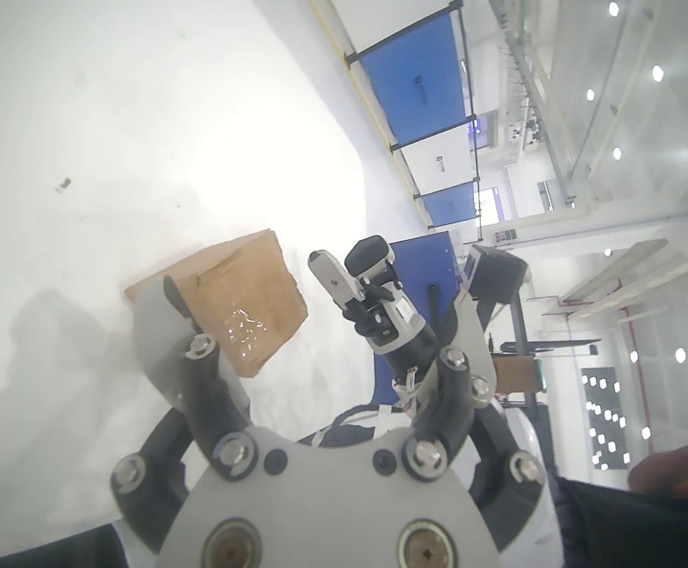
Find the depth of point (457, 142).
[A] 8.52 m
[B] 3.52 m
[C] 5.47 m
Answer: [B]
Please report the distance between the lens and point (321, 527).
Answer: 0.05 m
Quick one: depth of point (363, 66)?
[A] 1.40 m
[B] 2.74 m
Answer: [B]
Identify whichever of point (279, 52) and point (578, 267) lies farther from the camera.
[A] point (578, 267)
[B] point (279, 52)
Answer: [A]
For point (488, 107) and point (69, 114), which is farther from the camera?
[A] point (488, 107)
[B] point (69, 114)
Answer: [A]
Next, the distance between point (488, 107) and point (578, 267).
[A] 3.74 m
[B] 7.44 m
Answer: [A]
